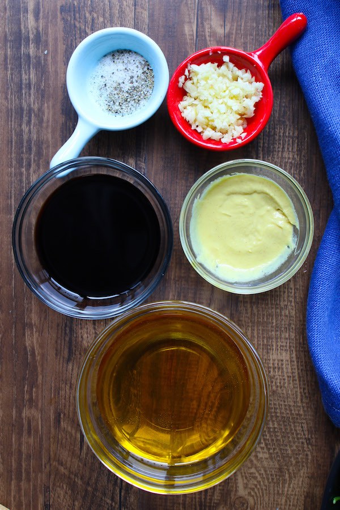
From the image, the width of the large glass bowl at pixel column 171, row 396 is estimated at 10 centimeters.
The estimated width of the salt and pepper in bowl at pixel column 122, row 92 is 6 centimeters.
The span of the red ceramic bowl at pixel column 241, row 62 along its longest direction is 9 centimeters.
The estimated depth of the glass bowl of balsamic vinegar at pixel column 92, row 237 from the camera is 39 centimeters.
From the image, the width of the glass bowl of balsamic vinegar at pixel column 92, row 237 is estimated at 9 centimeters.
